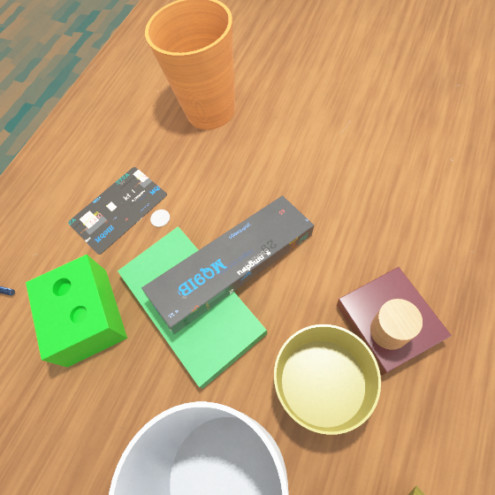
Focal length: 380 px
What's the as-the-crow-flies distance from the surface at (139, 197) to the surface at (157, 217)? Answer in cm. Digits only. 3.2
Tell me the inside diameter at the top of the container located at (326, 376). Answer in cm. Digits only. 6.5
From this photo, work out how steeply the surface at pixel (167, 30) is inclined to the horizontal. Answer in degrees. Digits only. 83
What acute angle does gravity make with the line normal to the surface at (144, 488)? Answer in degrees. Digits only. 88
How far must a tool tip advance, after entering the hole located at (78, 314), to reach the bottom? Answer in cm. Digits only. 0.5
